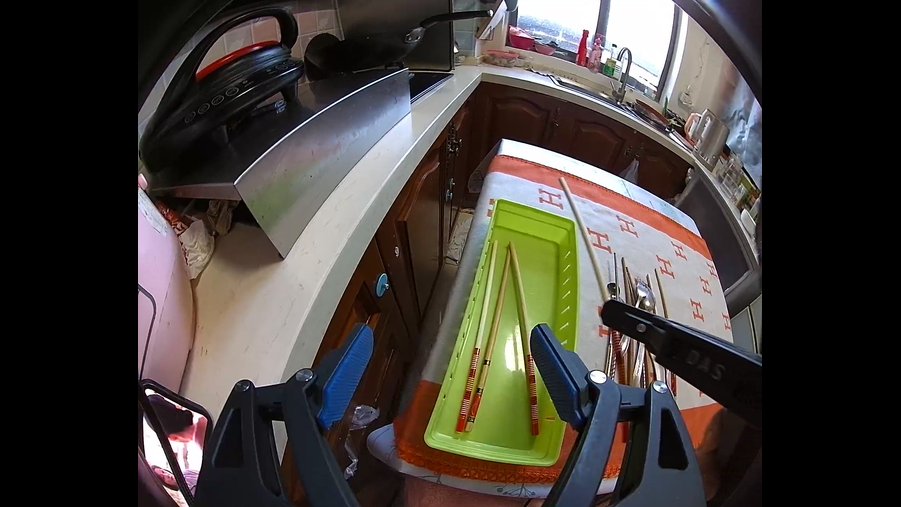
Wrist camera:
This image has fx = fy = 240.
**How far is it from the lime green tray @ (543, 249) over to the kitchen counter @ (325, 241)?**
0.278 m.

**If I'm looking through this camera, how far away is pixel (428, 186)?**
0.512 m.

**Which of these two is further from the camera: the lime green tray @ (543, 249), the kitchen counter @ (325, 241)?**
The lime green tray.

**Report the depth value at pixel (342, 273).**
0.201 m.

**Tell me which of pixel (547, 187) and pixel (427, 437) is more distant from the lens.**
Pixel (547, 187).

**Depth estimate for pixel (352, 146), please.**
0.245 m.

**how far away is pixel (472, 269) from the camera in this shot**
0.302 m.

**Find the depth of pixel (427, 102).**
0.415 m.

